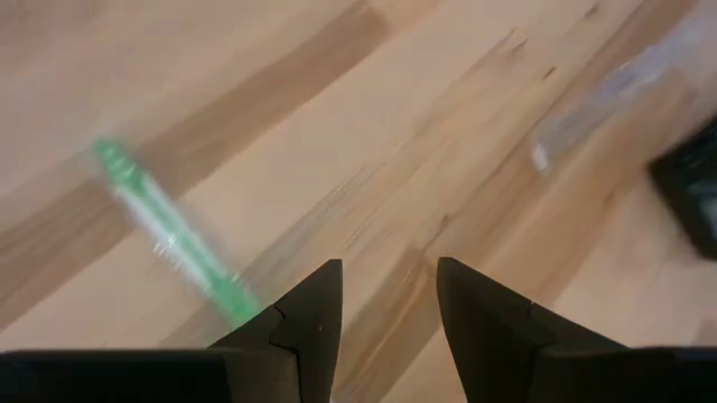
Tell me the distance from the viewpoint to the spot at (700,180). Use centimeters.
23.2 cm

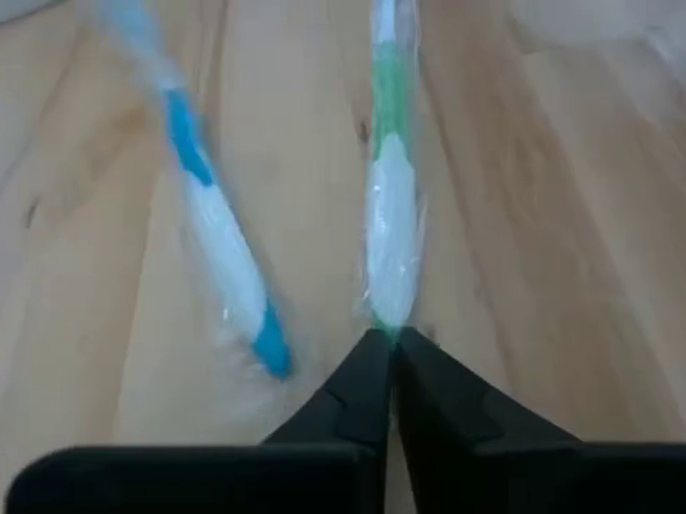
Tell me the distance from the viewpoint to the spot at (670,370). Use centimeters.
10.1 cm

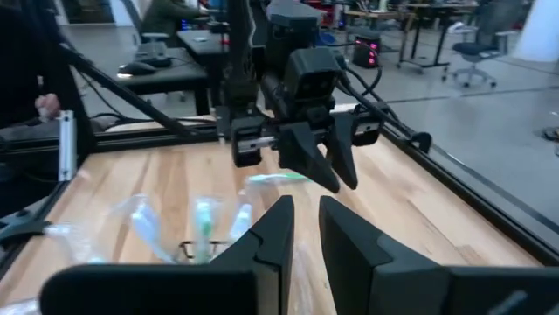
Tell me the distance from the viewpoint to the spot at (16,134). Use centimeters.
69.6 cm

